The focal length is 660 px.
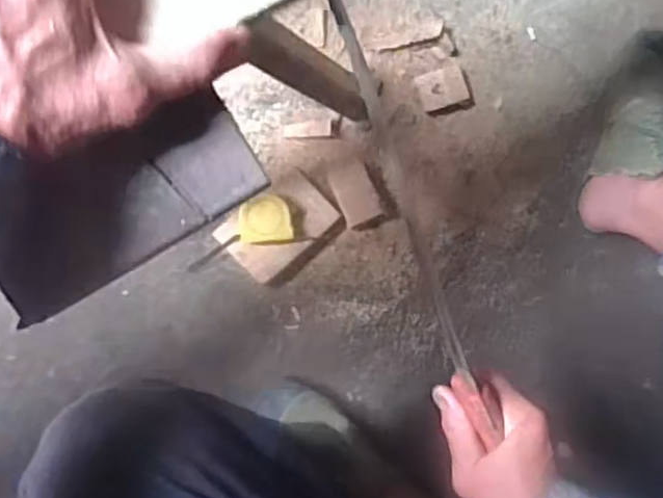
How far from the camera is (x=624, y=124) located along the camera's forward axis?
28.11 inches

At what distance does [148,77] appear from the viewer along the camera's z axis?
30.0cm

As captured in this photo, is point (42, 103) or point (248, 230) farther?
point (248, 230)

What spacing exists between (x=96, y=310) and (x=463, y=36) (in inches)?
21.17

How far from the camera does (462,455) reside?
44.8 cm

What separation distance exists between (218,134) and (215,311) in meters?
0.491

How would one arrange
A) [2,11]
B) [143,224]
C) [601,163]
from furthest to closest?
[601,163]
[143,224]
[2,11]

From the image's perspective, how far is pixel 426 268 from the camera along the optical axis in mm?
796

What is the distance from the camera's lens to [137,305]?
0.823 m

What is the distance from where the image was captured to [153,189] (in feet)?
1.118

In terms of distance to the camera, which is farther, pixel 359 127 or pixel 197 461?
pixel 359 127

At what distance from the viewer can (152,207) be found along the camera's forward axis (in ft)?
1.125

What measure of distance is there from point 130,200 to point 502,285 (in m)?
0.545

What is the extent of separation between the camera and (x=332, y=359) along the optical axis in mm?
798

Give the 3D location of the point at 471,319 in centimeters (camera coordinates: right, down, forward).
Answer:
(17.2, 8.6, 78.8)

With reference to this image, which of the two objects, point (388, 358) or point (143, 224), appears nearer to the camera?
point (143, 224)

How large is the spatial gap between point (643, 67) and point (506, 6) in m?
0.188

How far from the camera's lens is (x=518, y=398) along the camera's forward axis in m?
0.434

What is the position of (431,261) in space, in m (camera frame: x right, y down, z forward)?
(0.125, 0.015, 0.796)

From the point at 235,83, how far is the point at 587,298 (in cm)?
50.0

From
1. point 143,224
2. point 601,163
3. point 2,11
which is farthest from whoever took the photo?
point 601,163

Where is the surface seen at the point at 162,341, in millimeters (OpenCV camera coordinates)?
(-185, 106, 817)

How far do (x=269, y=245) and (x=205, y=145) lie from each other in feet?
1.456
